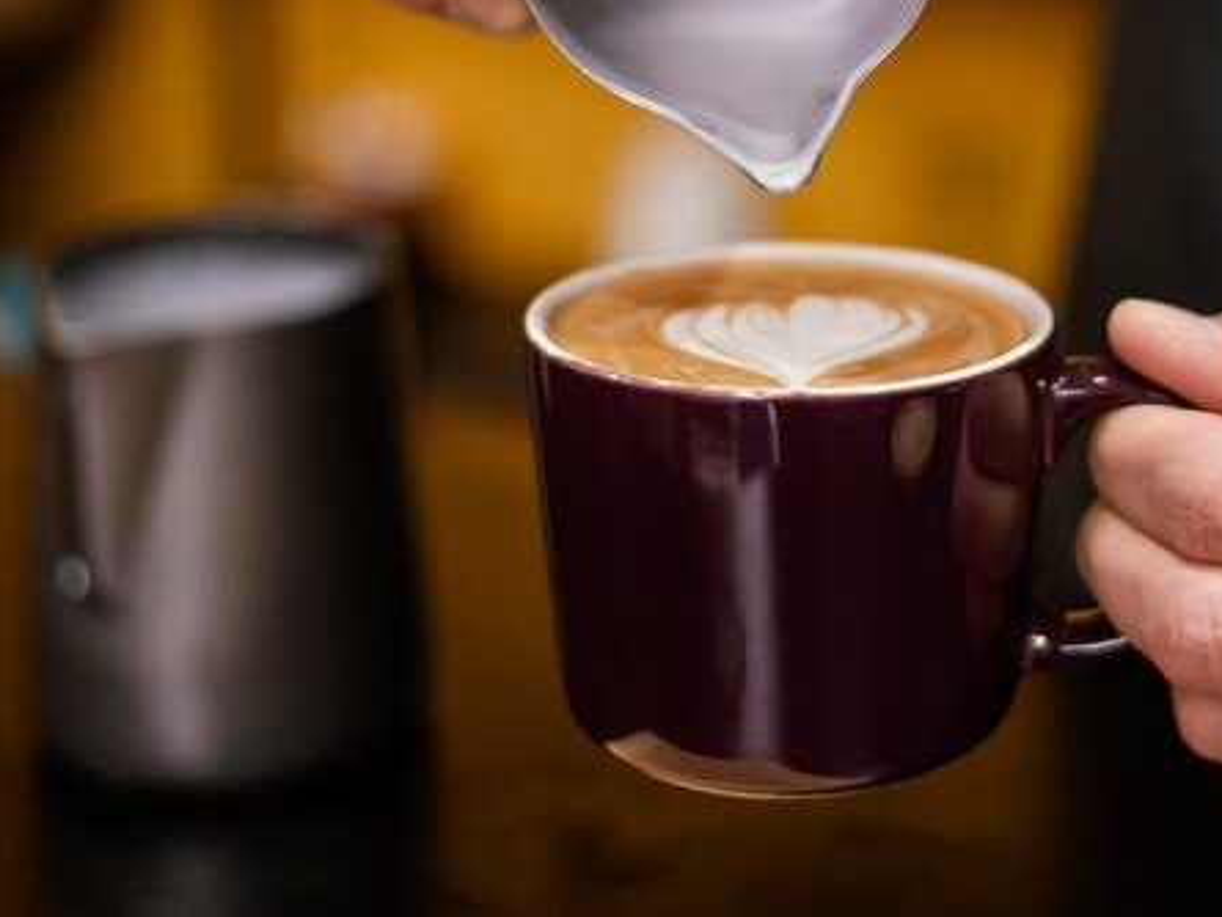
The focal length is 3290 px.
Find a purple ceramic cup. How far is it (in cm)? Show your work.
Location: (807, 552)
Edge pixels: (560, 607), (1165, 397)
Size in the image = √((1165 − 560)² + (607 − 397)²) = 640 px
Actual size ≈ 10.5 cm
Distance = focal length × actual size ÷ size in the image = 3290 × 10.5 ÷ 640 = 54.0 cm
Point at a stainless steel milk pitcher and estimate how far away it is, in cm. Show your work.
Location: (221, 502)
Edge pixels: (221, 783), (227, 221)
Size in the image = √((227 − 221)² + (783 − 221)²) = 562 px
Actual size ≈ 10.5 cm
Distance = focal length × actual size ÷ size in the image = 3290 × 10.5 ÷ 562 = 61.5 cm
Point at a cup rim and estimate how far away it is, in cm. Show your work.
Location: (799, 249)
Edge pixels: (524, 320), (1052, 315)
Size in the image = √((1052 − 524)² + (320 − 315)²) = 528 px
Actual size ≈ 9.4 cm
Distance = focal length × actual size ÷ size in the image = 3290 × 9.4 ÷ 528 = 58.6 cm
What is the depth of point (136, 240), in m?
0.669
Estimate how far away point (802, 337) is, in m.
0.602
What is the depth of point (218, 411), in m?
0.609
